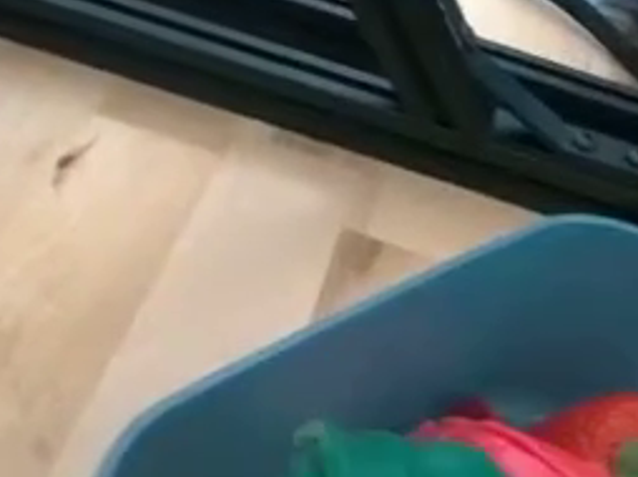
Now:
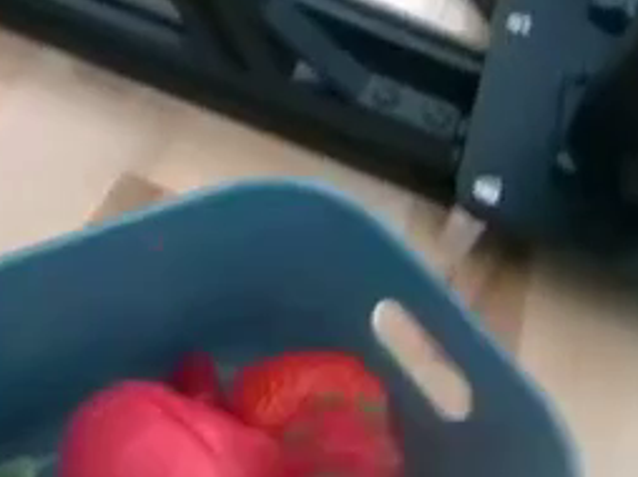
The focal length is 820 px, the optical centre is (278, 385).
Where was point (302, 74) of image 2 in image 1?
[505, 126]
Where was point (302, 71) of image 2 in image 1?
[505, 124]
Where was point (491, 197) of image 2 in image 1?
out of view
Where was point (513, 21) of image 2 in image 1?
out of view
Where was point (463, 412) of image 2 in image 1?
out of view
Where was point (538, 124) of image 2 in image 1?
out of view
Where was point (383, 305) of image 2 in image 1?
out of view
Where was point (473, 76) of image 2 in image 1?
out of view
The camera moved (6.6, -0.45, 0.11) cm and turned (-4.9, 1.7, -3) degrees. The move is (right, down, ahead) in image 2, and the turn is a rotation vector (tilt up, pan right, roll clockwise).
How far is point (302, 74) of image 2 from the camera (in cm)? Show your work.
Same point in image 1: (505, 126)
Lens distortion: small
Without the rotation = (505, 126) rotated by (4.9, -1.7, 3) degrees = (501, 61)
Parallax in x = 501 - 302 = 199 px
Pixels from centre = 501 - 278 = 223 px
Depth = (focal length × move right - pixels from centre × move ahead) / parallax = (820 × 6.6 - 223 × 0.11) / 199 = (5412 - 24.53) / 199 = 5387.47 / 199 = 27.1 cm
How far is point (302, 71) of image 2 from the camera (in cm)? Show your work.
Same point in image 1: (505, 124)
Lens distortion: small
Without the rotation = (505, 124) rotated by (4.9, -1.7, 3) degrees = (501, 59)
Parallax in x = 501 - 302 = 199 px
Pixels from centre = 501 - 278 = 223 px
Depth = (focal length × move right - pixels from centre × move ahead) / parallax = (820 × 6.6 - 223 × 0.11) / 199 = (5412 - 24.53) / 199 = 5387.47 / 199 = 27.1 cm
